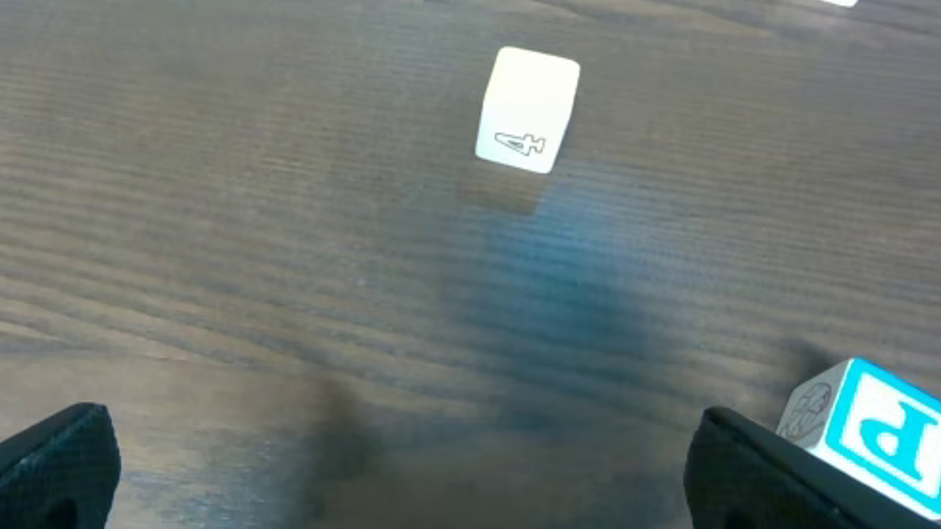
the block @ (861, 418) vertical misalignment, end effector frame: down: 43 mm
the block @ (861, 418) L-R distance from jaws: right: 119 mm
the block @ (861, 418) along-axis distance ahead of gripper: 49 mm
